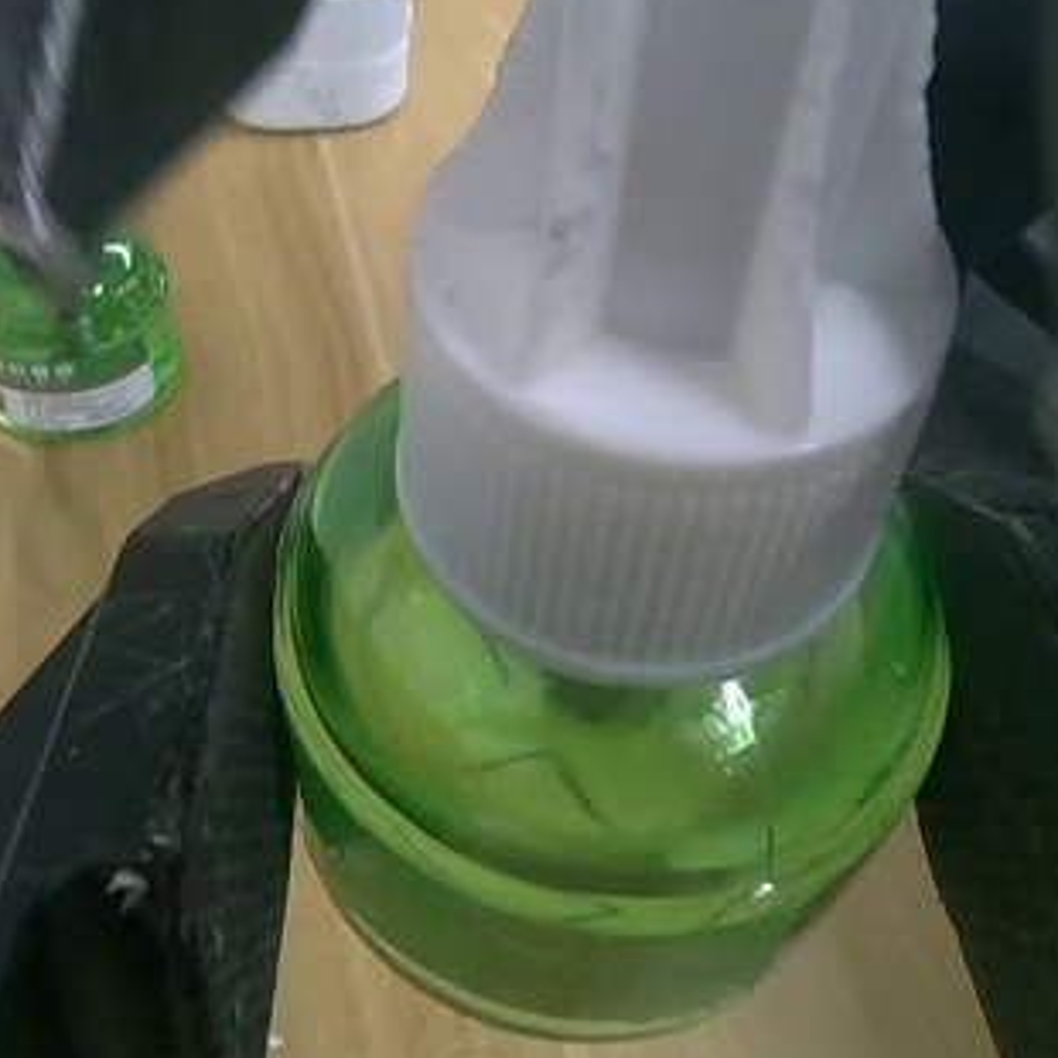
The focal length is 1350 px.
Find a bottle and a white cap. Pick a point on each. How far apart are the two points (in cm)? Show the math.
Bottle: at (612, 663), depth ≈ 6.4 cm
White cap: at (680, 281), depth ≈ 5.6 cm
Offset across the image ≈ 1.8 cm
Depth offset = 6.4 − 5.6 = 0.8 cm
Distance = √(offset across the image² + depth offset²) = √(1.8² + 0.8²) = 2.0 cm
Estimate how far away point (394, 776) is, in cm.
7.0
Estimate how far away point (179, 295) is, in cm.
31.0
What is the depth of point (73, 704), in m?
0.066
